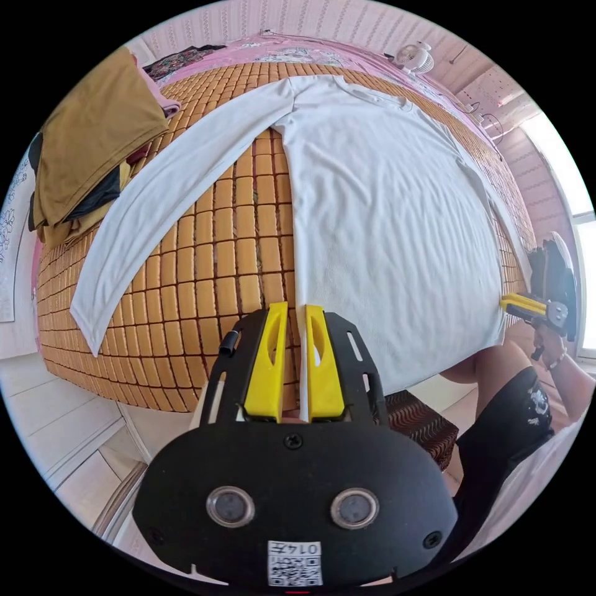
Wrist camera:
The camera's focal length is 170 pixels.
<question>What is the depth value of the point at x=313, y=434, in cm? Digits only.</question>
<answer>4.8</answer>
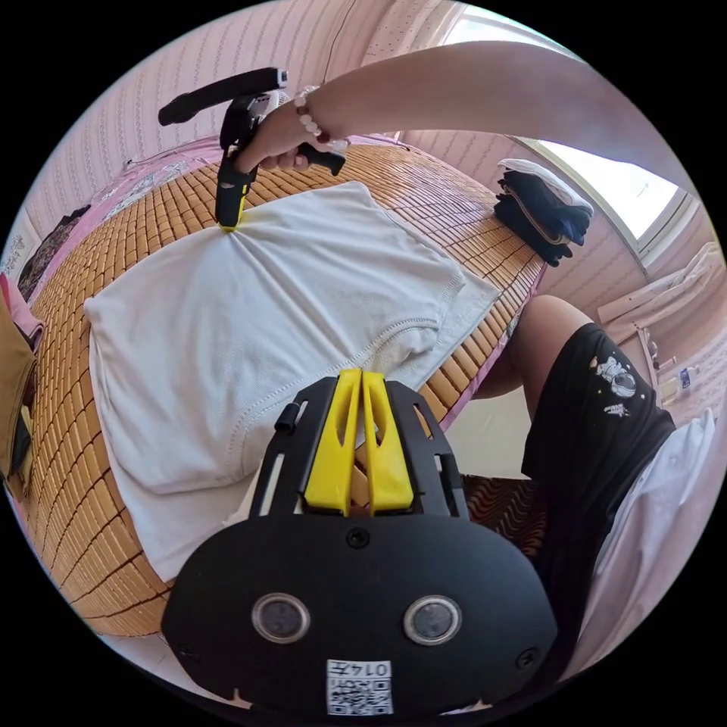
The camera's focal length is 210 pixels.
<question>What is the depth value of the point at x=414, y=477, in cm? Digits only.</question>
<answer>6.7</answer>
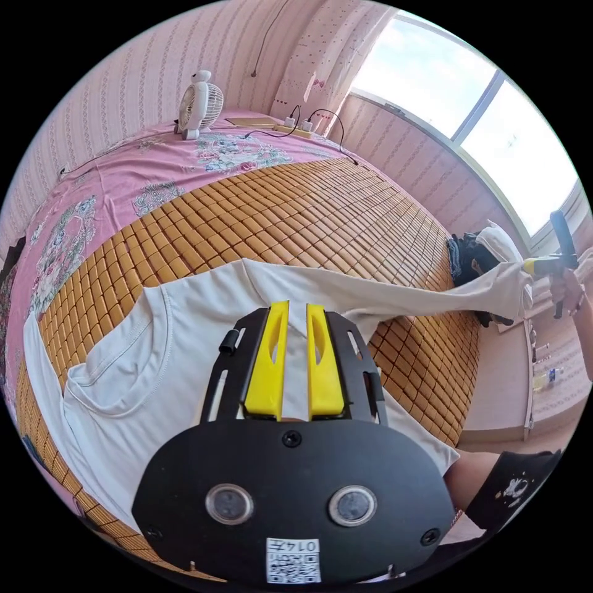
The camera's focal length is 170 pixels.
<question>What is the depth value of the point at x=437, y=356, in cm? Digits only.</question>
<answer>30.2</answer>
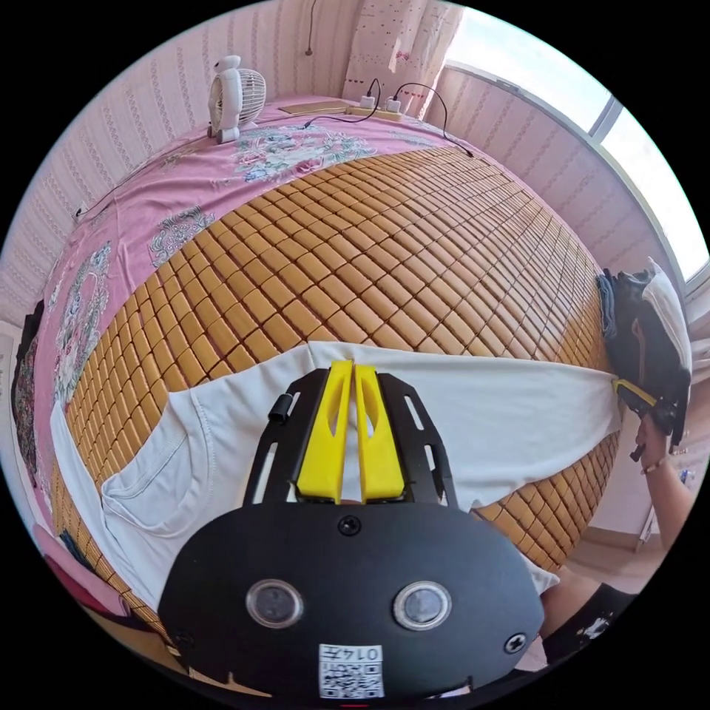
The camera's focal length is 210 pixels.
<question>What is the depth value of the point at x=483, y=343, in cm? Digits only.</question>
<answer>22.4</answer>
